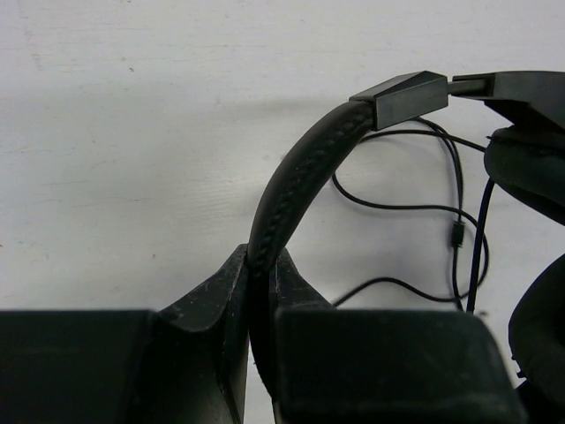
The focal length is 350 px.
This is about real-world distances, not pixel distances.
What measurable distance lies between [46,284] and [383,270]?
0.232 m

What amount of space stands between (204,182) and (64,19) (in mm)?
146

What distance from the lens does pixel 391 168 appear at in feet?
0.881

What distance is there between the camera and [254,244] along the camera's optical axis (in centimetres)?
11.6

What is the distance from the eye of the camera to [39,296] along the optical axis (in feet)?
0.719

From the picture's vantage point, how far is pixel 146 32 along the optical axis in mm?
244

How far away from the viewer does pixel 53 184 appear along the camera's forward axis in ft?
0.741

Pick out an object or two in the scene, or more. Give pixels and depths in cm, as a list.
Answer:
- earcup (530, 168): 12.1 cm
- padded headband (296, 177): 11.1 cm

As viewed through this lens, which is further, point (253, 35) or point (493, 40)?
point (493, 40)

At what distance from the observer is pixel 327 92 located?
0.264 meters

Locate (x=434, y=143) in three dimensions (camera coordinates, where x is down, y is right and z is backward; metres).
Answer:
(-0.058, 0.128, -0.277)

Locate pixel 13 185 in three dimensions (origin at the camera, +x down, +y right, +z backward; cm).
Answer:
(-1.9, -17.0, -22.1)

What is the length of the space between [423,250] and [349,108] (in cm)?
19.3

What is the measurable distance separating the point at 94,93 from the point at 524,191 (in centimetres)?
25.3

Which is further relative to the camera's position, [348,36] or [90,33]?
[348,36]

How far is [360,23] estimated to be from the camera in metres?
0.274

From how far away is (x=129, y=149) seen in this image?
0.236 meters

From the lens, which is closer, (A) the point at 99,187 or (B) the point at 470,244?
(A) the point at 99,187
